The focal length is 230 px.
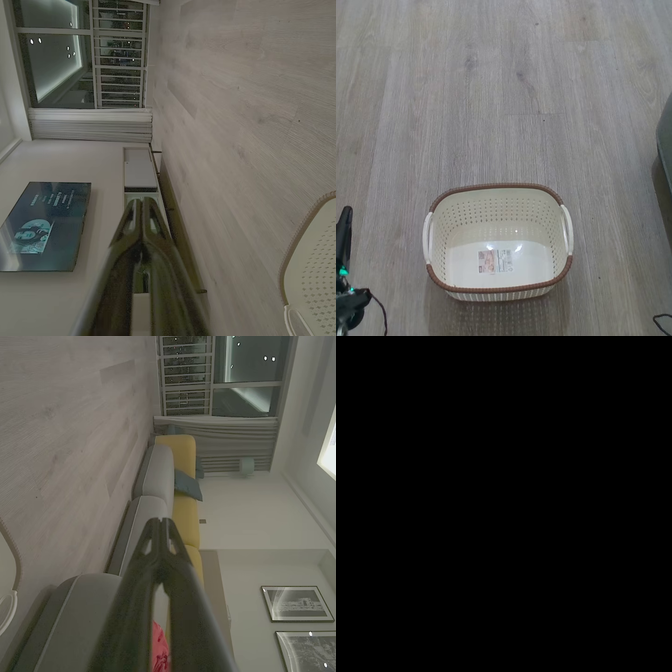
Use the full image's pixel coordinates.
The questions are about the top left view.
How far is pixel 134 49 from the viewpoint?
3836mm

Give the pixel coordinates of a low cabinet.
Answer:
(139, 172)

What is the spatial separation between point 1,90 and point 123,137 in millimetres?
2058

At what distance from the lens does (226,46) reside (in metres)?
1.18

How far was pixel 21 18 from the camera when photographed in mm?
3547

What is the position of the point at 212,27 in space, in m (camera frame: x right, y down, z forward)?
(0.249, -0.802, 1.349)

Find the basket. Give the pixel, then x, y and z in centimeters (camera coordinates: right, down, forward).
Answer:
(333,261), at (34.0, 19.4, 51.5)

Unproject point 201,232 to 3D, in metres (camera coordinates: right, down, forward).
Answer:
(0.215, 0.423, 1.544)

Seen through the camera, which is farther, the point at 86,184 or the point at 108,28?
the point at 108,28

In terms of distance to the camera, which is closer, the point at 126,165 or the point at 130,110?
the point at 126,165

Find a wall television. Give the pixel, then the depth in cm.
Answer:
[37,226], 177.2 cm

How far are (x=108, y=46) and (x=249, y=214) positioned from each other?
3.82 m

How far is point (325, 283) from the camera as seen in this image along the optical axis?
524 mm

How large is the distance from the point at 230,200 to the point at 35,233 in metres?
1.48

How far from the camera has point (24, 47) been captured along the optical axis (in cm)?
372.5

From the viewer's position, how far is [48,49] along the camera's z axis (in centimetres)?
379.0

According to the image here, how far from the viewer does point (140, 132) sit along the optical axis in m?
3.67

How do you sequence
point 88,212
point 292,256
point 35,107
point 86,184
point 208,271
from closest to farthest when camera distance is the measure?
point 292,256 < point 208,271 < point 88,212 < point 86,184 < point 35,107

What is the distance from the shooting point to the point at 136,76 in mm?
3979

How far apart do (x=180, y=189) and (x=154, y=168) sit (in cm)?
48.3
